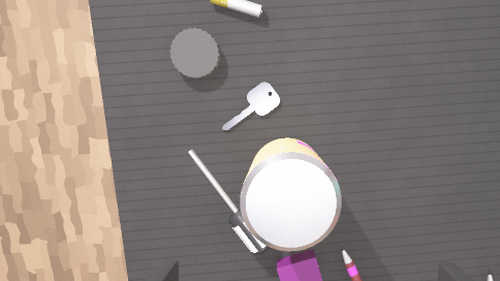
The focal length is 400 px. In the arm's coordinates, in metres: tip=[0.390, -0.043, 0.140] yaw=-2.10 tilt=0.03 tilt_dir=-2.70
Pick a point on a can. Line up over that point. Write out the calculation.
Can: at (289, 196)
Spot straight below the gripper: (297, 211)
Offset right in the picture ~ -0.004 m
Offset up in the picture ~ 0.009 m
Picture right, in the arm's axes = (cos(yaw), sin(yaw)) = (cos(-2.10), sin(-2.10)) = (-0.505, -0.863)
Picture up, in the arm's axes = (-sin(yaw), cos(yaw)) = (0.863, -0.505)
Move = offset right * picture right + offset up * picture up = -0.004 * (-0.505, -0.863) + 0.009 * (0.863, -0.505) = (0.010, -0.001) m
Goal = tip + move = (0.390, -0.043) + (0.010, -0.001) = (0.400, -0.044) m
Distance to move = sqrt(0.010**2 + (-0.001)**2) = 0.010 m
Lined up before the move (within 0.02 m)? 0.010 < 0.02, so yes
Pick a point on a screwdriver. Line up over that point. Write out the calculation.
Screwdriver: at (236, 216)
Spot straight below the gripper: (297, 211)
Offset right in the picture ~ -0.049 m
Offset up in the picture ~ -0.032 m
Picture right, in the arm's axes = (cos(yaw), sin(yaw)) = (cos(-2.10), sin(-2.10)) = (-0.505, -0.863)
Picture up, in the arm's axes = (-sin(yaw), cos(yaw)) = (0.863, -0.505)
Move = offset right * picture right + offset up * picture up = -0.049 * (-0.505, -0.863) + (-0.032) * (0.863, -0.505) = (-0.003, 0.058) m
Goal = tip + move = (0.390, -0.043) + (-0.003, 0.058) = (0.387, 0.015) m
Distance to move = sqrt((-0.003)**2 + 0.058**2) = 0.058 m
Lined up before the move (within 0.02 m)? 0.058 >= 0.02, so no
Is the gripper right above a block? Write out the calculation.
Block: at (299, 271)
Spot straight below the gripper: (297, 211)
Offset right in the picture ~ 0.008 m
Offset up in the picture ~ -0.083 m
Picture right, in the arm's axes = (cos(yaw), sin(yaw)) = (cos(-2.10), sin(-2.10)) = (-0.505, -0.863)
Picture up, in the arm's axes = (-sin(yaw), cos(yaw)) = (0.863, -0.505)
Move = offset right * picture right + offset up * picture up = 0.008 * (-0.505, -0.863) + (-0.083) * (0.863, -0.505) = (-0.076, 0.035) m
Goal = tip + move = (0.390, -0.043) + (-0.076, 0.035) = (0.314, -0.008) m
Distance to move = sqrt((-0.076)**2 + 0.035**2) = 0.084 m
Lined up (within 0.02 m)? 0.084 >= 0.02, so no
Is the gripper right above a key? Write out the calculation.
Key: at (256, 103)
Spot straight below the gripper: (297, 211)
Offset right in the picture ~ -0.032 m
Offset up in the picture ~ 0.068 m
Picture right, in the arm's axes = (cos(yaw), sin(yaw)) = (cos(-2.10), sin(-2.10)) = (-0.505, -0.863)
Picture up, in the arm's axes = (-sin(yaw), cos(yaw)) = (0.863, -0.505)
Move = offset right * picture right + offset up * picture up = -0.032 * (-0.505, -0.863) + 0.068 * (0.863, -0.505) = (0.075, -0.007) m
Goal = tip + move = (0.390, -0.043) + (0.075, -0.007) = (0.465, -0.050) m
Distance to move = sqrt(0.075**2 + (-0.007)**2) = 0.075 m
Lined up (within 0.02 m)? 0.075 >= 0.02, so no
